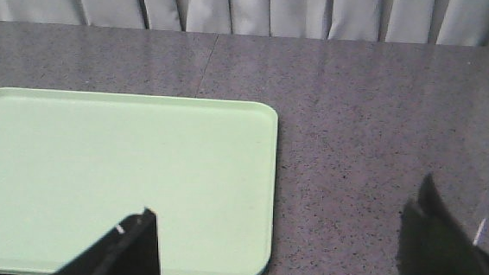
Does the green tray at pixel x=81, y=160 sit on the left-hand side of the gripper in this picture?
Yes
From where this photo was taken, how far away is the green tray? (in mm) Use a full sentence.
Along the camera's viewing axis, the green tray is 449 millimetres out.
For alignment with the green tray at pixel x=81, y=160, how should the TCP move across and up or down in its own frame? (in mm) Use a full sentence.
To center the green tray at pixel x=81, y=160 on the tool axis, the gripper moves 199 millimetres to the left and 122 millimetres down.
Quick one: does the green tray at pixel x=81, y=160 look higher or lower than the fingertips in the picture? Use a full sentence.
In the picture, the green tray at pixel x=81, y=160 appears higher than the fingertips.
